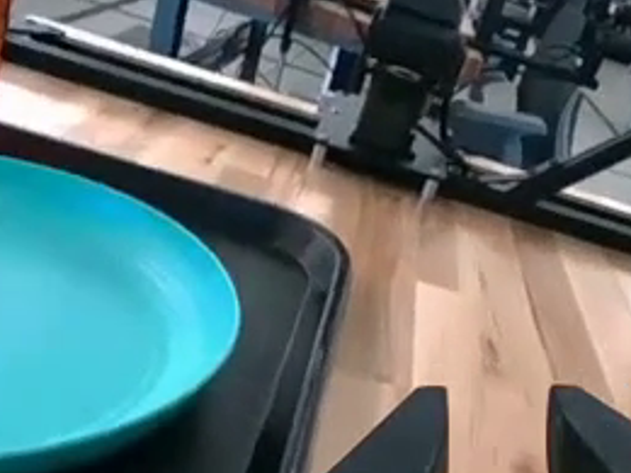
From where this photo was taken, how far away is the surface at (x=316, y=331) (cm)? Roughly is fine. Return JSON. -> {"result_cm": 42}
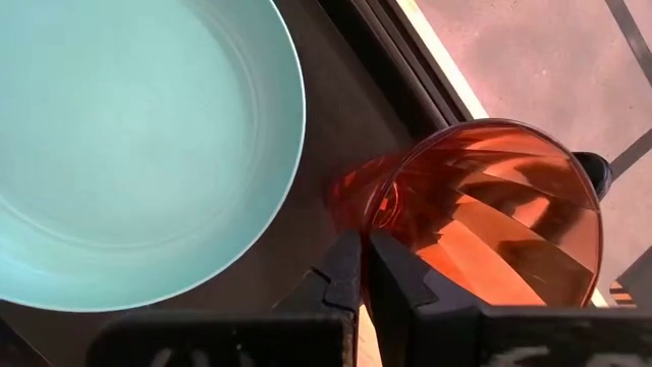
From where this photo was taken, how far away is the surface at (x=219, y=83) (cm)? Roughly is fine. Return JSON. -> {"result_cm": 24}
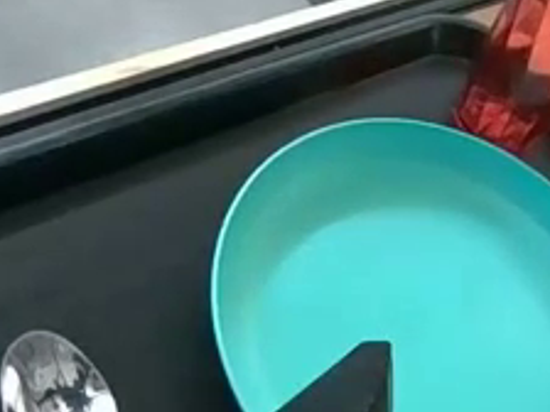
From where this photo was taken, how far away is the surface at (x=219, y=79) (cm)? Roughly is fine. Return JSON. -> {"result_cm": 47}
